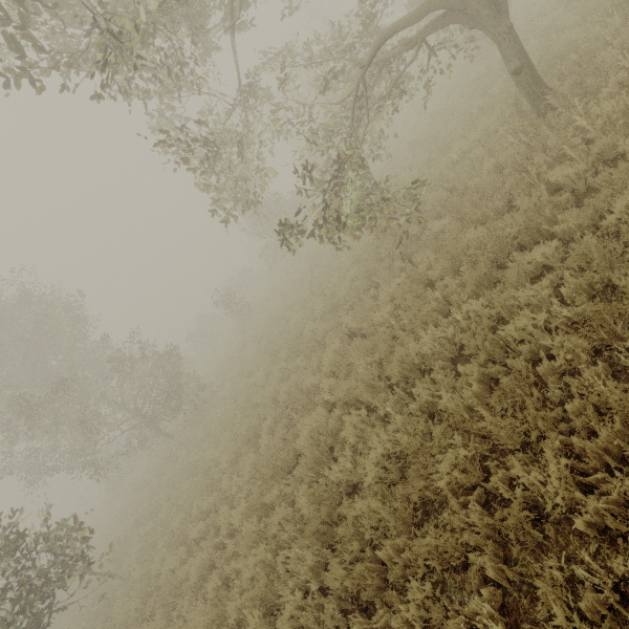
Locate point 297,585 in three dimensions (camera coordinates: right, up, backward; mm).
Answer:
(-255, -4017, -5064)

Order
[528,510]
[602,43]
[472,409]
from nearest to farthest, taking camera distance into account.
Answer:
[528,510] < [472,409] < [602,43]

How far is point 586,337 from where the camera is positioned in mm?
3651

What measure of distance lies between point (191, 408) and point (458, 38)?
66.8 feet

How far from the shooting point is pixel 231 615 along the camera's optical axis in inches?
223

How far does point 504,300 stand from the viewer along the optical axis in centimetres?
495

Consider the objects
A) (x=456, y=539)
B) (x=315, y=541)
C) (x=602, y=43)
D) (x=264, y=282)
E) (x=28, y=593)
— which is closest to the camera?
(x=456, y=539)

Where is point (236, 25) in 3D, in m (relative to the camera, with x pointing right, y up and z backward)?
(-2.07, 7.68, -8.78)

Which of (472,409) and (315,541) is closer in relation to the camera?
(472,409)

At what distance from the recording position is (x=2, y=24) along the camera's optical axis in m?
4.41

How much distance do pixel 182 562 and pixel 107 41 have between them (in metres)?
10.6

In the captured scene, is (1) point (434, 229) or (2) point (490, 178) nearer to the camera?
(2) point (490, 178)

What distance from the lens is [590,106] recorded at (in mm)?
5481

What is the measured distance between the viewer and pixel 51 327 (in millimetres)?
16405

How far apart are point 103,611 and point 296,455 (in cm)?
1013

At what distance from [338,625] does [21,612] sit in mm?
7475

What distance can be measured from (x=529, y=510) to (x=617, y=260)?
3016 mm

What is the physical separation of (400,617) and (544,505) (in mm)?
1944

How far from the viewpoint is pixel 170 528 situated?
10950 millimetres

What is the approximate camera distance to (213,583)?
7.01m

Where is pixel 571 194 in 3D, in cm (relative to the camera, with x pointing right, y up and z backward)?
(419, 196, -538)

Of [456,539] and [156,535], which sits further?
[156,535]

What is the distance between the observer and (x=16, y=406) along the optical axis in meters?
13.4
